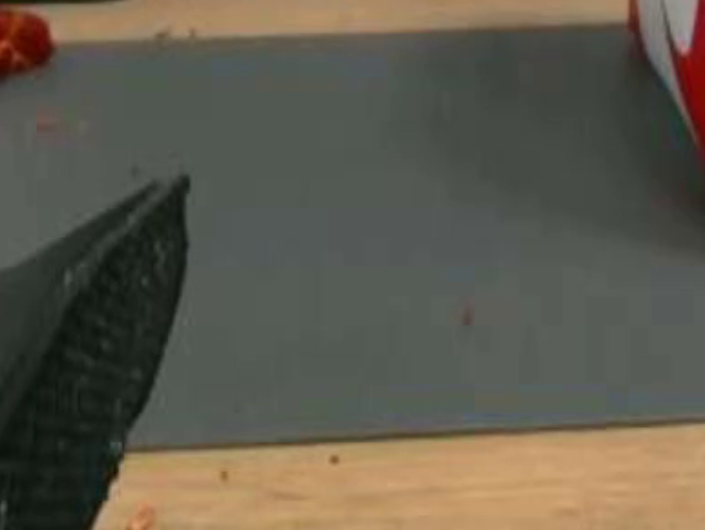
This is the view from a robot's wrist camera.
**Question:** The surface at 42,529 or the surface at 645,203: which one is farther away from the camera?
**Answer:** the surface at 645,203

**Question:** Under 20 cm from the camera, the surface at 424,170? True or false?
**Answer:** false

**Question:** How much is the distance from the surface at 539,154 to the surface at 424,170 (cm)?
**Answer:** approximately 5.1 cm

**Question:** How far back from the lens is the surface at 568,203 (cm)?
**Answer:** approximately 32.9 cm

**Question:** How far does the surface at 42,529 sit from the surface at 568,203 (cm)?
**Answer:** approximately 26.2 cm

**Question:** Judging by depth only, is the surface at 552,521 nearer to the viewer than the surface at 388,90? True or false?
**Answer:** true

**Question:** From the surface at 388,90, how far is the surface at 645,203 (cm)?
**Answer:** approximately 19.7 cm

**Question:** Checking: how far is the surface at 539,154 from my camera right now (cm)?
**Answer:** approximately 37.8 cm

